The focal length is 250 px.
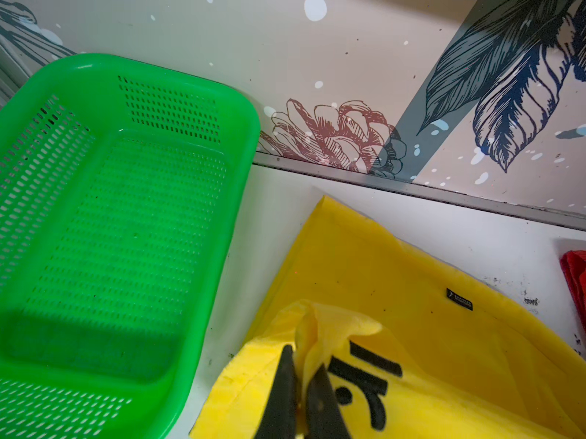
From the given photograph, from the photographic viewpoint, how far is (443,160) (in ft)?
1.359

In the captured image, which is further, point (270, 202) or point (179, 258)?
point (270, 202)

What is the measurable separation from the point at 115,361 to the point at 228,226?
19.3 cm

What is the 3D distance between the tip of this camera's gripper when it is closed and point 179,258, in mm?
277

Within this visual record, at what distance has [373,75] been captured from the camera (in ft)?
1.005

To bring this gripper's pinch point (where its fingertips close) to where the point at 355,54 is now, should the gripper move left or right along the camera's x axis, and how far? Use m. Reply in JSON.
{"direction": "right", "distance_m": 0.072}

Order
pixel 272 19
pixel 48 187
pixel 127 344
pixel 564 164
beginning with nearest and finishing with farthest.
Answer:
pixel 272 19 < pixel 127 344 < pixel 48 187 < pixel 564 164

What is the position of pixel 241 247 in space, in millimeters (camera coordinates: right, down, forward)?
(-72, 37, 352)

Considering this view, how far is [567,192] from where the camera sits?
1.463 feet

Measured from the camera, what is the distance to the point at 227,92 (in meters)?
0.324

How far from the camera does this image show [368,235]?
374 mm

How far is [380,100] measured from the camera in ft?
1.094

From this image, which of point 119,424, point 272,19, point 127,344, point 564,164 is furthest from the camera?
point 564,164

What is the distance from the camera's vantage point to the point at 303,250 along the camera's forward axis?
0.360 meters

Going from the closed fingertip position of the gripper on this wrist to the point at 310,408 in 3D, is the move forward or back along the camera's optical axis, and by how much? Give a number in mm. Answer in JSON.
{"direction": "back", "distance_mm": 29}

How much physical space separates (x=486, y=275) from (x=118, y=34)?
60.6cm

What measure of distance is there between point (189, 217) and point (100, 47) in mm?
226

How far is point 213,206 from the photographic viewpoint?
1.190 feet

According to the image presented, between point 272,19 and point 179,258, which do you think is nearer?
point 272,19

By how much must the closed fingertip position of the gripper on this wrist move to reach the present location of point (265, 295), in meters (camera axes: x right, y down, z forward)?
(-0.037, 0.046, 0.237)

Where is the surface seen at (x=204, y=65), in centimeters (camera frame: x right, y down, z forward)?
(-11.4, -18.7, 31.8)

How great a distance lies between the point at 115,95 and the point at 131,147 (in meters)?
0.068

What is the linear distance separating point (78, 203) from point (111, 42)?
198mm

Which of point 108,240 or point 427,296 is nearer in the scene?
point 108,240

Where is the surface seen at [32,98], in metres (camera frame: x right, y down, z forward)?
(-0.295, -0.128, 0.283)

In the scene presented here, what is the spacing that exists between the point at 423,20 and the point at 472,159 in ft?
0.817

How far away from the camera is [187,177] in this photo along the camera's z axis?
372mm
